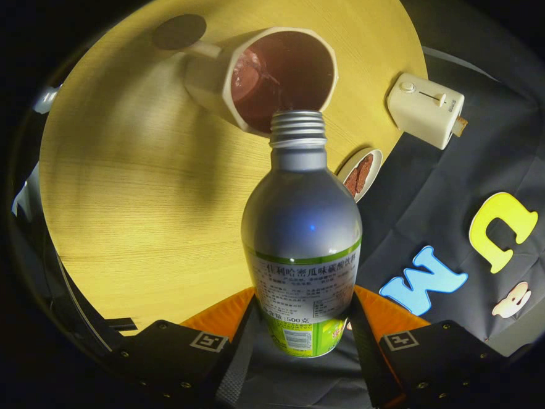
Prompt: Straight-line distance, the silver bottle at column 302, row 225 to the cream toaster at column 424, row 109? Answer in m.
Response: 0.450m

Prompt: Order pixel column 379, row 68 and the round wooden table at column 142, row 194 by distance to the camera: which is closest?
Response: The round wooden table at column 142, row 194

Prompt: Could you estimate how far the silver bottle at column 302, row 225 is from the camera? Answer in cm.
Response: 8.2cm

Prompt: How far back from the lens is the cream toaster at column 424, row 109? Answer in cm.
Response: 29.7cm

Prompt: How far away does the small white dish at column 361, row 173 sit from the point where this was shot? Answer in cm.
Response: 54.2cm

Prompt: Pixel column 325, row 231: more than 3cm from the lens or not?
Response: Yes

